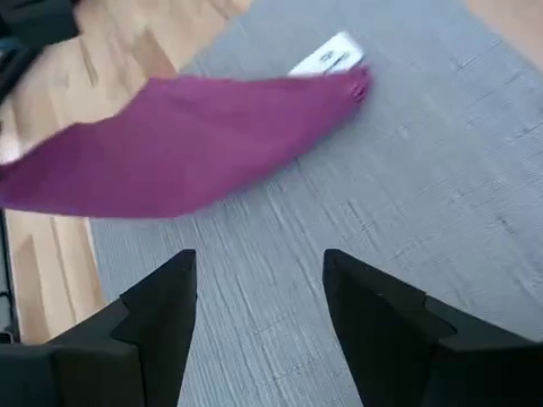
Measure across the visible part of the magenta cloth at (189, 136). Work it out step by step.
True span ~ 23.1 cm
Edges: (26, 210), (331, 74)
Span in the image = sqrt((331 - 26)**2 + (210 - 74)**2) = 334 px
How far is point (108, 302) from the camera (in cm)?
33.5
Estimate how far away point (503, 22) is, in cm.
21.4
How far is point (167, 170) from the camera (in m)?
0.29
